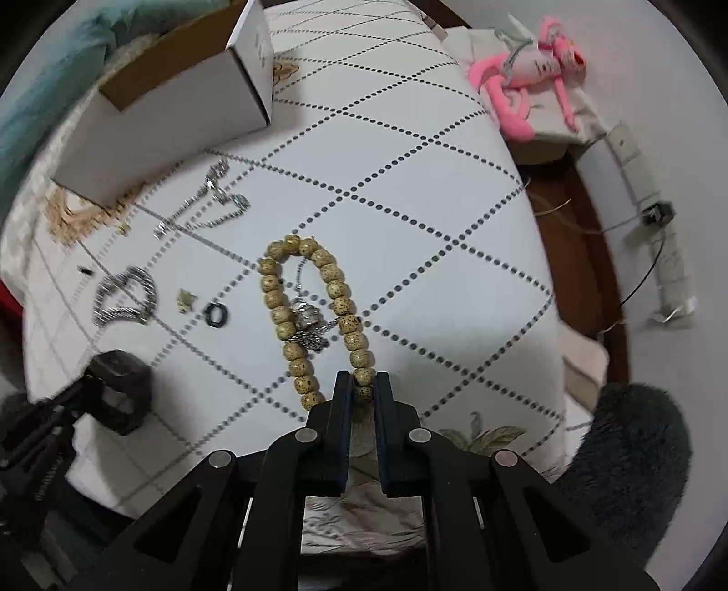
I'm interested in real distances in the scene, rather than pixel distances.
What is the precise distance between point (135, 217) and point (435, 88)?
0.243 m

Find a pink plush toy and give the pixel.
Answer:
(537,59)

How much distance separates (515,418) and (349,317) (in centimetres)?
10.2

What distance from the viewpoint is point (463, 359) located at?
130mm

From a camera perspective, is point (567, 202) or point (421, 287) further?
point (567, 202)

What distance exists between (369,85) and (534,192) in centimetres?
63.6

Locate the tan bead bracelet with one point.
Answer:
(314, 299)

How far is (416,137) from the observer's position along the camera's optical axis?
0.146 metres

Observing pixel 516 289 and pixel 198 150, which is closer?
pixel 516 289

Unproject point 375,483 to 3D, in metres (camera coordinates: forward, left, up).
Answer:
(0.126, -0.007, -0.091)

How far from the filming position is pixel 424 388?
0.130 m

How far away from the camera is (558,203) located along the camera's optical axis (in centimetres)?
57.8

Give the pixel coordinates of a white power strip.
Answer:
(672,267)

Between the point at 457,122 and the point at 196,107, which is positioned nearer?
the point at 196,107

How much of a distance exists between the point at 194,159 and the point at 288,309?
0.462ft

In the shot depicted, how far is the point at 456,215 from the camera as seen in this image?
0.139 m

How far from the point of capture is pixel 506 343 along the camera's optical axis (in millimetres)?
129

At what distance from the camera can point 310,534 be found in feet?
0.397

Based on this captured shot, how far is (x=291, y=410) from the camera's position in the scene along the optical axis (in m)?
0.133

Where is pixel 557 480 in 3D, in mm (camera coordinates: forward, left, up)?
(118, -121, -106)
